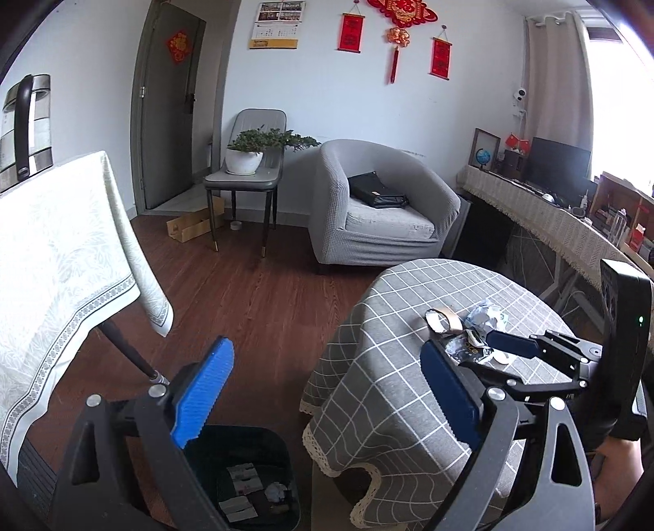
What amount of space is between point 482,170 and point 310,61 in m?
1.314

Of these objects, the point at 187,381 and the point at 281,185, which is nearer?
the point at 187,381

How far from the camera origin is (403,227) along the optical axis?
114.1cm

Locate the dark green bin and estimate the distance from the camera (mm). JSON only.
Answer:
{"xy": [245, 470], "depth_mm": 476}

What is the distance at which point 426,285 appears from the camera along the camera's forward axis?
16.11 inches

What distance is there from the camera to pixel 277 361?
0.836 meters

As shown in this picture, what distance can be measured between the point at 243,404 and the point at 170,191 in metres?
2.294

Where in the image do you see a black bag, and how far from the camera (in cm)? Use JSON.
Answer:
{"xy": [378, 190], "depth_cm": 133.3}

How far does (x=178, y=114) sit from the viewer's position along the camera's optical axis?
181.4 cm

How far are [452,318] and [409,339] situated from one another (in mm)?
62

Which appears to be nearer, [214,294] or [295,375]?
[295,375]

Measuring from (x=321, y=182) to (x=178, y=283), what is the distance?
85.2cm

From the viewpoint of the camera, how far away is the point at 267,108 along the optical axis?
1.350m

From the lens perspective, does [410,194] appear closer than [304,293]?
No

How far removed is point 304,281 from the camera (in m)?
1.254

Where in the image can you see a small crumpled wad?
[278,490]

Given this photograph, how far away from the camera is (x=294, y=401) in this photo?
0.710m

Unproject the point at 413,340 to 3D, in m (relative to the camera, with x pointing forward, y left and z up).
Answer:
(0.296, -0.112, -0.089)

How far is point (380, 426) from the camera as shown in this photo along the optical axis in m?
0.211

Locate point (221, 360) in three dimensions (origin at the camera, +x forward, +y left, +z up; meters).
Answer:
(0.100, 0.046, -0.040)
